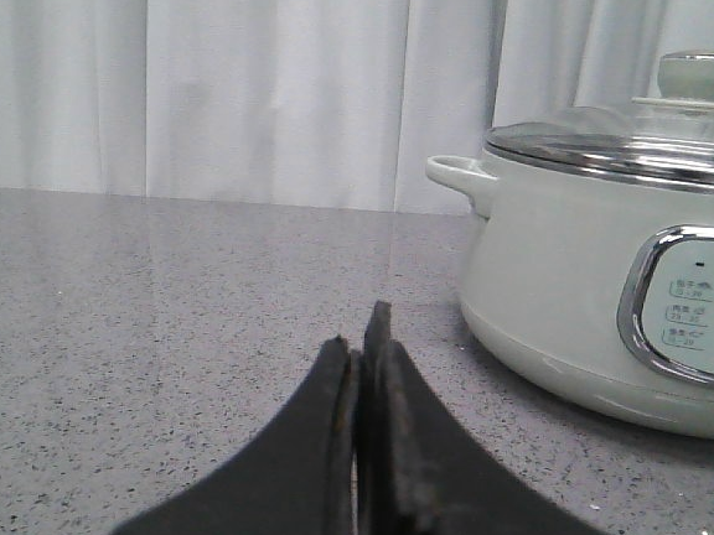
The camera's distance to the round lid knob at [703, 77] comes out to 13.5 inches.
The camera's distance to the spot at [341, 513] comes out to 2.9 inches.
The camera's distance to the spot at [108, 191] comes out to 31.2 inches.
The camera's distance to the spot at [110, 523] comes out to 9.6 inches.
The camera's distance to the spot at [637, 304] comes out to 11.2 inches.
